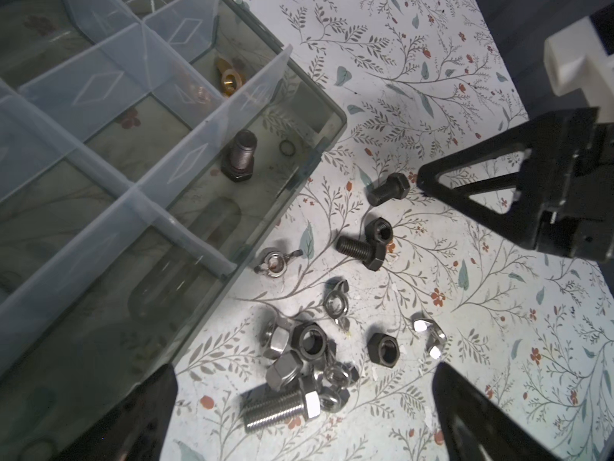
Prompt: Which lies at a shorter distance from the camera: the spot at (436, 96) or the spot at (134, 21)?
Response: spot at (134, 21)

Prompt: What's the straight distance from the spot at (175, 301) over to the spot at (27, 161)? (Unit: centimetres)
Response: 11.0

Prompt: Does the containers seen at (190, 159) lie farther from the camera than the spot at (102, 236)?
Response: Yes.

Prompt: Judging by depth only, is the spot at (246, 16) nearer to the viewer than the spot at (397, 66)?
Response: Yes.

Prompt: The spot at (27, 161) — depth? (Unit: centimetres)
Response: 14.2

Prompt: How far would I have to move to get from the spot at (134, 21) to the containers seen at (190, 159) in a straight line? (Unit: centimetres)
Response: 7.7

